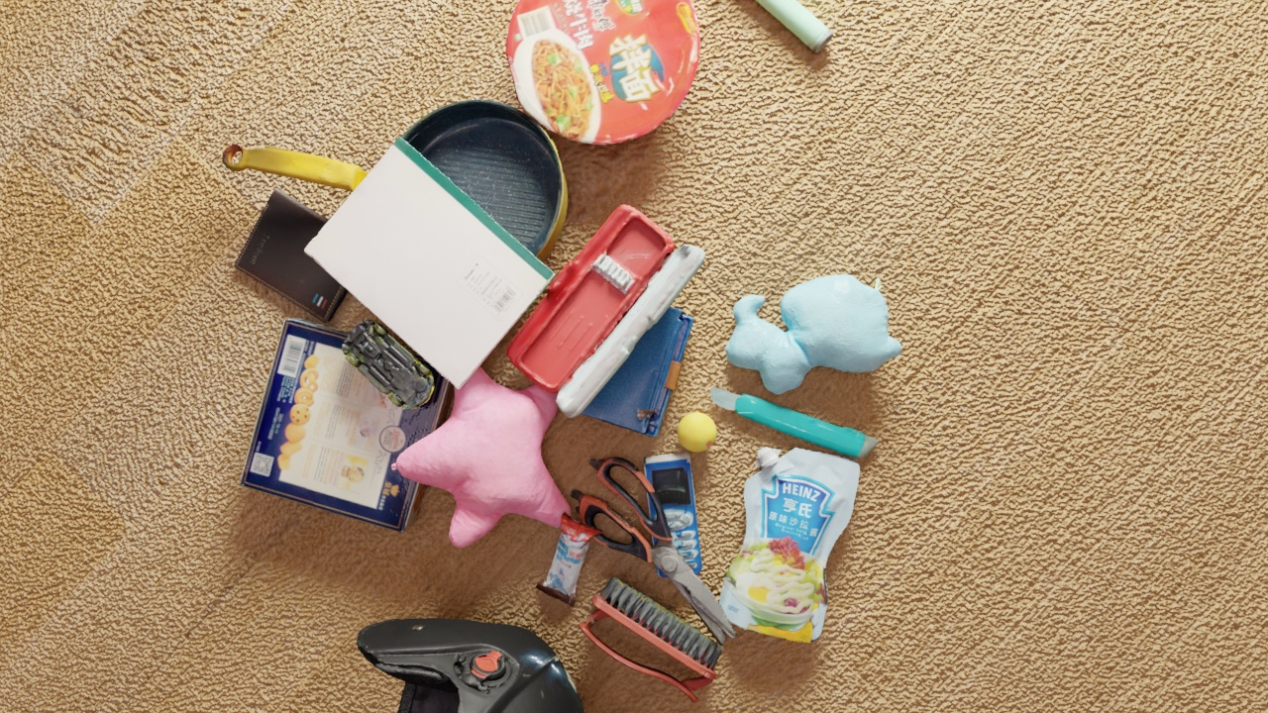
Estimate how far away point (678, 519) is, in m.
0.92
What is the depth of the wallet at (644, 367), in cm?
93.2
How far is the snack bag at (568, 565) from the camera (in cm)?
93.2
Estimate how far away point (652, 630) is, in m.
0.89
